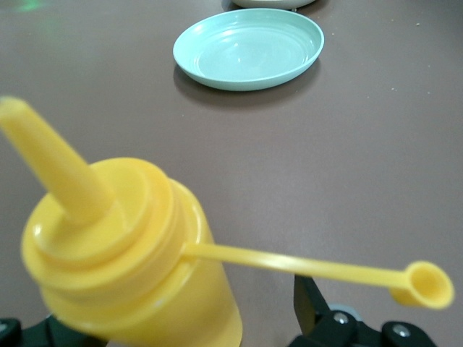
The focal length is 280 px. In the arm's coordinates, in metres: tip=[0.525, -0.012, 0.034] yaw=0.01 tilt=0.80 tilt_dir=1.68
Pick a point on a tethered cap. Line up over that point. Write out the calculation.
Tethered cap: at (427, 283)
Going straight down, the gripper lands at: (224, 296)
Error right in the picture ≈ 0.069 m
Error up in the picture ≈ -0.034 m (measured parallel to the ground, though from here the point appears above the landing spot)
Picture right, in the arm's axes = (cos(yaw), sin(yaw)) = (cos(0.01), sin(0.01)) = (1.000, 0.010)
Picture up, in the arm's axes = (-sin(yaw), cos(yaw)) = (-0.010, 1.000)
Move = error right * picture right + error up * picture up = 0.069 * (1.000, 0.010) + (-0.034) * (-0.010, 1.000) = (0.069, -0.033) m
Goal = tip + move = (0.525, -0.012) + (0.069, -0.033) = (0.594, -0.045) m
Length of the move = sqrt(0.069^2 + (-0.033)^2) = 0.076 m
Lined up before the move (within 0.02 m)? 0.076 >= 0.02, so no
